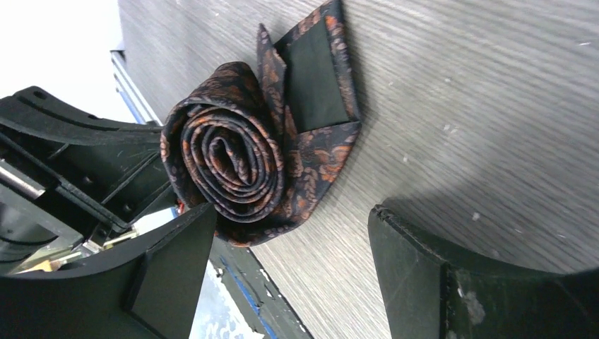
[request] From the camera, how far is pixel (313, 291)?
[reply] 21.7 centimeters.
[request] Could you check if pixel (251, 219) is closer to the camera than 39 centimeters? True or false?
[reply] True
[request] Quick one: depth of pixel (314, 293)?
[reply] 21.6 centimeters.
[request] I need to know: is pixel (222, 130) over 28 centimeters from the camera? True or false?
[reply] False
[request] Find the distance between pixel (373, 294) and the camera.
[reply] About 16.8 centimeters from the camera.
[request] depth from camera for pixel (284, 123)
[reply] About 17.1 centimeters.
